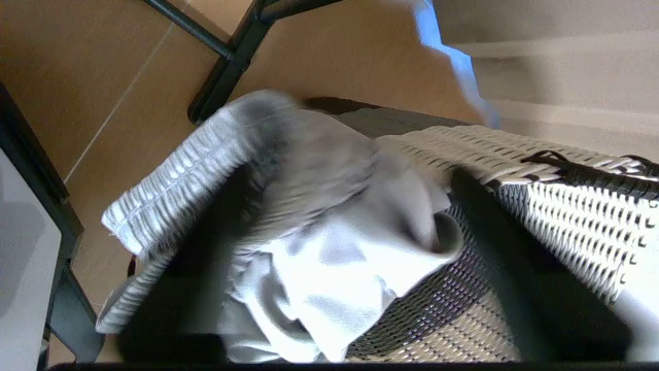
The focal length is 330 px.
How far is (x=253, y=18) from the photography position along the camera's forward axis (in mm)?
511

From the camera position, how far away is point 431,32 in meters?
0.692

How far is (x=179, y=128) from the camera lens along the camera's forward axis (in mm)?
523
